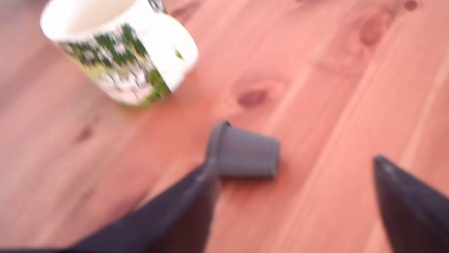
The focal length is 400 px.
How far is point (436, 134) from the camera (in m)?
0.246
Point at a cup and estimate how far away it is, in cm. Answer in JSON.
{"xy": [155, 51], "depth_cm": 29.4}
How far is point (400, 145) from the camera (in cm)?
24.6
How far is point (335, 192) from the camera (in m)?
0.236
